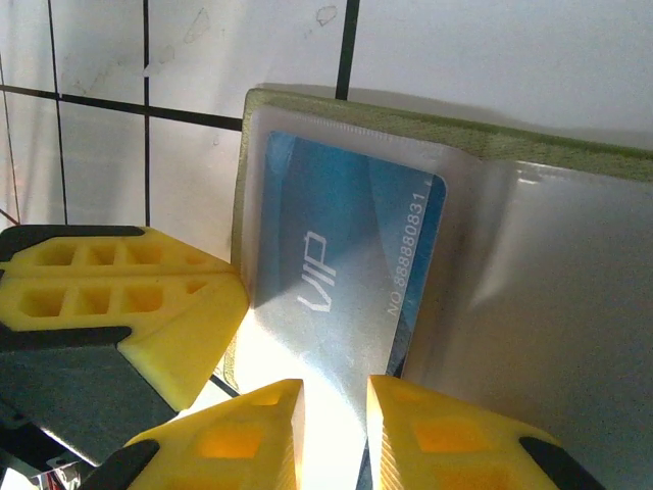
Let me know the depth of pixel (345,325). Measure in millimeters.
101
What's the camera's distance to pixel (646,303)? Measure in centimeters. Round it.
6
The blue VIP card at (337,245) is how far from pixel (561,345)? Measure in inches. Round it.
2
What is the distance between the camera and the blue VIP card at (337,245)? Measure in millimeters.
98
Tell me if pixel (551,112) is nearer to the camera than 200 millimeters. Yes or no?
yes
